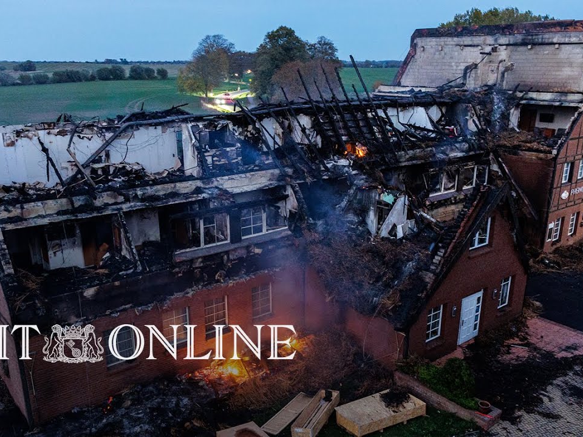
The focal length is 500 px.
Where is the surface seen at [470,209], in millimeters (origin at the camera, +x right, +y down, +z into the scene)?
(6094, -298, 17155)

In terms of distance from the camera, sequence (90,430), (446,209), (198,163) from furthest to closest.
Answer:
1. (446,209)
2. (198,163)
3. (90,430)

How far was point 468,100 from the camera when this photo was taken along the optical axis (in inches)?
1170

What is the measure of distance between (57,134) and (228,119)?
6666 mm

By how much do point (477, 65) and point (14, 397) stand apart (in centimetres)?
3131

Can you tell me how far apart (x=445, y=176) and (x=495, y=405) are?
13139 mm

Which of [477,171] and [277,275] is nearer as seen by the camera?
[277,275]

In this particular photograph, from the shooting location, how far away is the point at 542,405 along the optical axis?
1639 centimetres

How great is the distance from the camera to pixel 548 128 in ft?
99.7

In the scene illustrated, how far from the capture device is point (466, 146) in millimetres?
27085

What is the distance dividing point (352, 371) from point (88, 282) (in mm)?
9508

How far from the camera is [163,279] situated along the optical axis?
1690 centimetres

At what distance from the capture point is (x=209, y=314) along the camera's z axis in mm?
18540

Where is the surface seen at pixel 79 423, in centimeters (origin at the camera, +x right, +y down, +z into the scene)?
(-671, 650, 1598)

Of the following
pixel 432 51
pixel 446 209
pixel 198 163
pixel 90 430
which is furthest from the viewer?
pixel 432 51

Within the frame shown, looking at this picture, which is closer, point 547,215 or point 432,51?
point 547,215

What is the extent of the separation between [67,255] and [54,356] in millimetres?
3345

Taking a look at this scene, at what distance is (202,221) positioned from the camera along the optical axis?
17946 mm

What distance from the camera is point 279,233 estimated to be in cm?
1950

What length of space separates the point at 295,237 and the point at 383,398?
6730 mm

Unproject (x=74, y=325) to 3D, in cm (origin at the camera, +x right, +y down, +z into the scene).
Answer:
(-670, 329, 1556)

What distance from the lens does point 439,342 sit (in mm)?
18560

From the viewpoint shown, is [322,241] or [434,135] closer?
[322,241]
